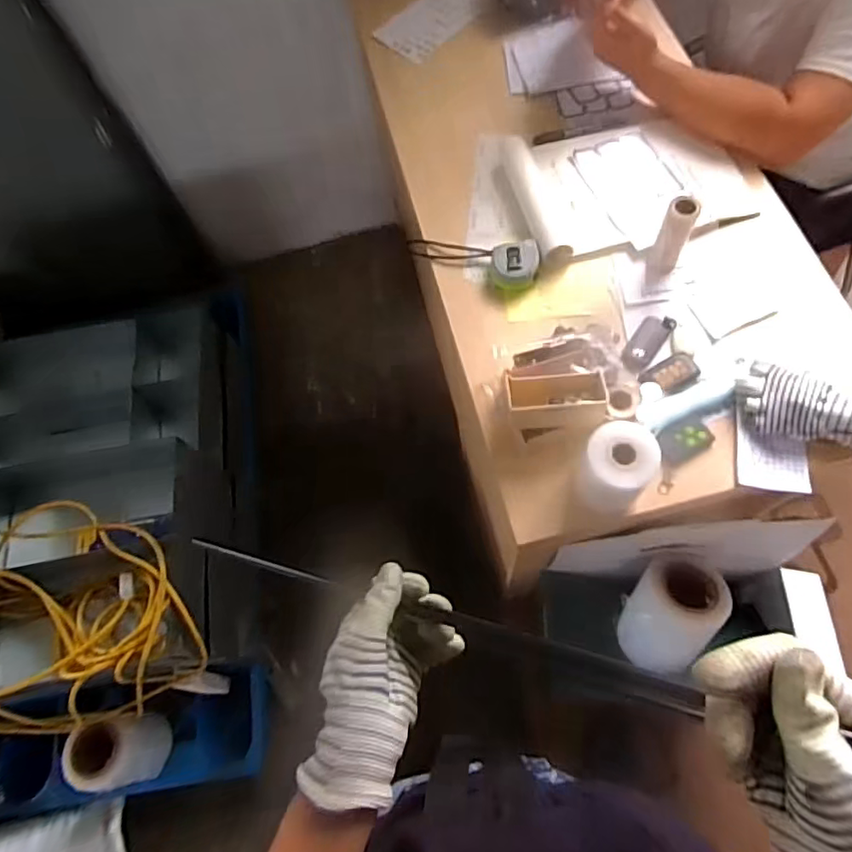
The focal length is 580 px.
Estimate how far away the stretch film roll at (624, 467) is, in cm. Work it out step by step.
Opposite edges: (618, 420), (618, 514)
Actual span: about 10.2 cm
Span in the image = 514 - 420 = 94 px
Distance from the camera = focal length * actual span / span in the image = 580 * 10.2 / 94 = 62.9 cm
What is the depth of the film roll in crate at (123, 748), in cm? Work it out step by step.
Opposite edges: (61, 768), (172, 736)
Actual span: about 21.6 cm
Span in the image = sqrt((172 - 61)^2 + (768 - 736)^2) = 116 px
Distance from the camera = focal length * actual span / span in the image = 580 * 21.6 / 116 = 108.0 cm
